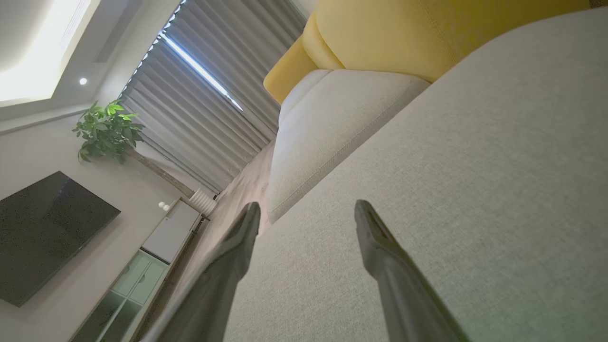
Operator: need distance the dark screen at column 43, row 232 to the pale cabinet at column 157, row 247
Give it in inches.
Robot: 34.2 in
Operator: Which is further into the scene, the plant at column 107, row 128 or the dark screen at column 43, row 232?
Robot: the plant
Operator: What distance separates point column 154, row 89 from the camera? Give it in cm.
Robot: 331.4 cm
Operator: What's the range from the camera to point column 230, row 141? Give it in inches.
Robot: 146.3 in
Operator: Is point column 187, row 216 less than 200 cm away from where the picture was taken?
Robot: no
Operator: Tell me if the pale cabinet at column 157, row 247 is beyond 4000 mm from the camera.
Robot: no
